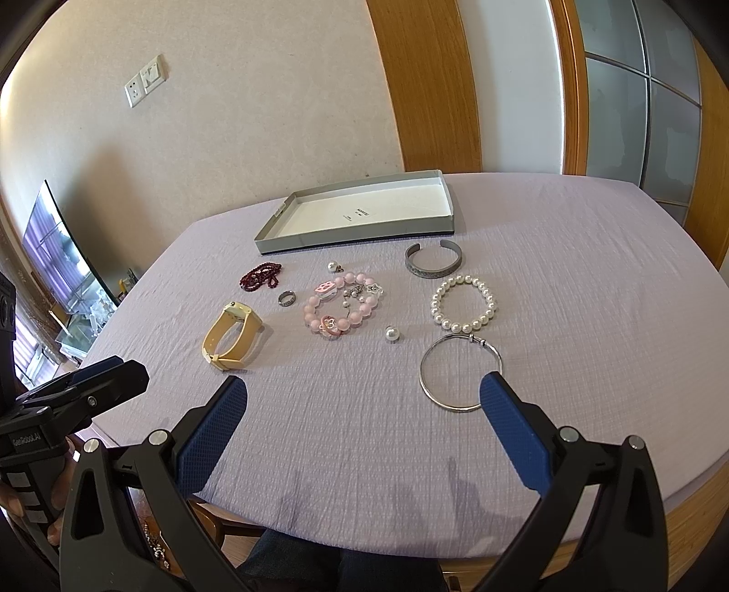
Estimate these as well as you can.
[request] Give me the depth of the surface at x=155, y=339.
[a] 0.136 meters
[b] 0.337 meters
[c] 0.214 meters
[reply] [b]
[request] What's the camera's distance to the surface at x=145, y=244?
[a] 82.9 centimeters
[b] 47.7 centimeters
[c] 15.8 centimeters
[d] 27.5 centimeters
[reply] [a]
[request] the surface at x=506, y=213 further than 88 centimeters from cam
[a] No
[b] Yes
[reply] [a]
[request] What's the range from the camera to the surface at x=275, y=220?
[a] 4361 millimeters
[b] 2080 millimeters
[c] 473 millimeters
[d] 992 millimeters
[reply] [c]
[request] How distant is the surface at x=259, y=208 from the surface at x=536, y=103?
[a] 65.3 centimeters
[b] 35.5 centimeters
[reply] [a]
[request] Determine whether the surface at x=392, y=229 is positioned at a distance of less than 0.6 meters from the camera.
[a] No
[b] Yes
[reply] [b]
